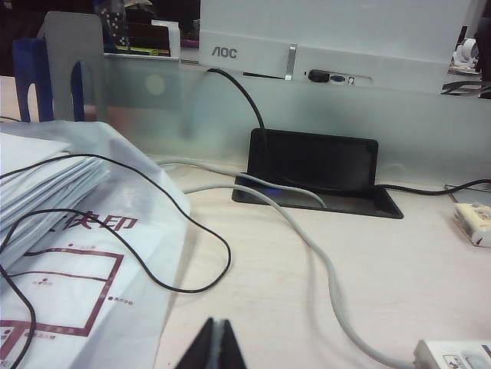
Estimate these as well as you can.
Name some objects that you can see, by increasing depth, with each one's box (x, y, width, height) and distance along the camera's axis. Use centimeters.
1. white plastic bag: [0, 121, 189, 248]; 28.9 cm
2. white cable: [183, 184, 232, 185]; 36.0 cm
3. stack of white paper: [0, 133, 107, 135]; 36.9 cm
4. small yellowed white box: [454, 204, 37, 44]; 48.5 cm
5. white AOC monitor: [199, 0, 285, 93]; 69.3 cm

